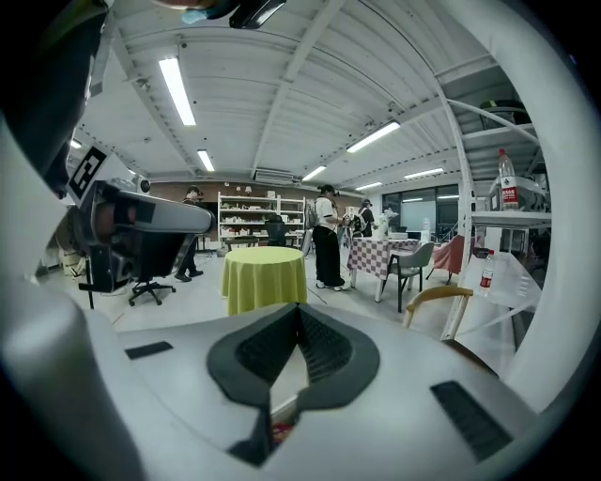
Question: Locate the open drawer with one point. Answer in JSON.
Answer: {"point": null}

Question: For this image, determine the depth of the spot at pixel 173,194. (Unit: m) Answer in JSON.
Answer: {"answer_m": 3.87}

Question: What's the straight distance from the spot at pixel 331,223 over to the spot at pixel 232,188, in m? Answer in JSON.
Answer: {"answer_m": 4.20}

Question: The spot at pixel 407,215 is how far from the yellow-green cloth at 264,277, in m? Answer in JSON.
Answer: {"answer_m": 6.09}

